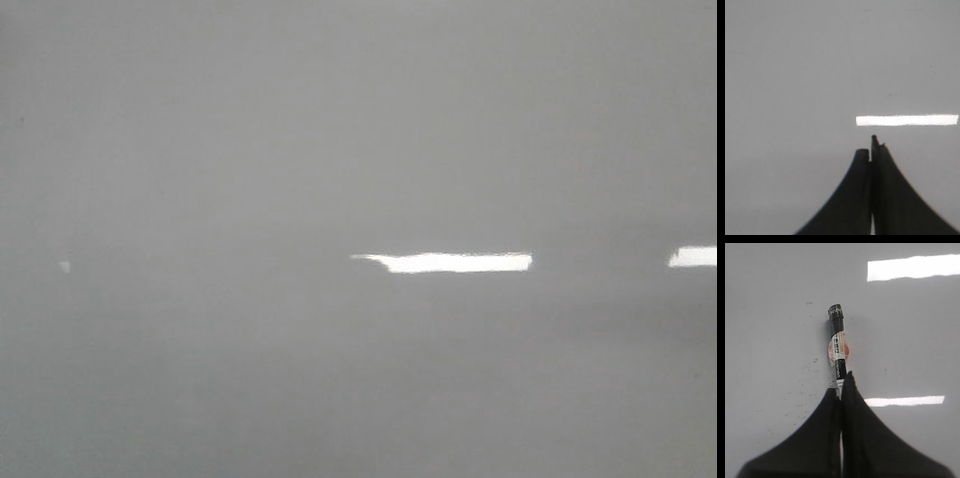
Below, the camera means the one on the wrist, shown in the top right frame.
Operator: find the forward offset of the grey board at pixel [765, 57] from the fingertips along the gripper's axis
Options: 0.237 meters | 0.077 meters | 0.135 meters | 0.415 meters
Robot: 0.237 meters
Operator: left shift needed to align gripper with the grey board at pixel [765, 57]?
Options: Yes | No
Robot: Yes
